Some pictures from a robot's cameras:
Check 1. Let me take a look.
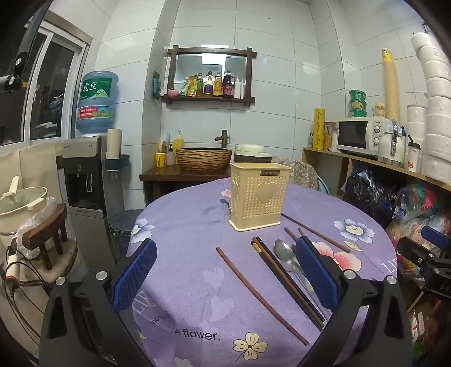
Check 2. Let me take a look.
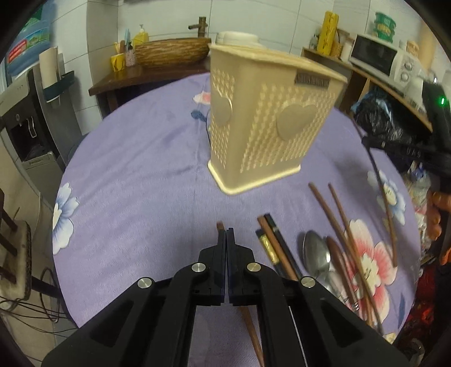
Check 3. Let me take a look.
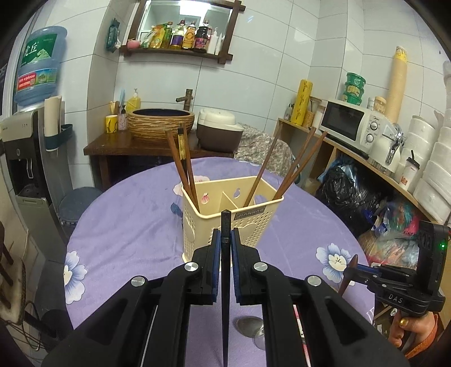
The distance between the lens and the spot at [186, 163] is 21.7 cm.
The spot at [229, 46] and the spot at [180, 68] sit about 37.4 cm from each other.
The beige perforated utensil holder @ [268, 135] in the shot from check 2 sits 15.3 cm from the camera.
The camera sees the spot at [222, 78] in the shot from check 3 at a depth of 104.1 cm.
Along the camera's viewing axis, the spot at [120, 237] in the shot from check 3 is 29.7 cm out.
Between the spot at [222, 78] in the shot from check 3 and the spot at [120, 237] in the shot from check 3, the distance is 116.6 cm.
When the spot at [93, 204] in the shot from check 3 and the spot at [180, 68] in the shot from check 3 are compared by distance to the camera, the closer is the spot at [93, 204] in the shot from check 3.
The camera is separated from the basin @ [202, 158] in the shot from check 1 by 101.5 cm.
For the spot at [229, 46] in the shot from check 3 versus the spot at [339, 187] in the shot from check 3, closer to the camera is the spot at [339, 187] in the shot from check 3.
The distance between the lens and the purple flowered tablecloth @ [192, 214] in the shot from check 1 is 47.3 cm.
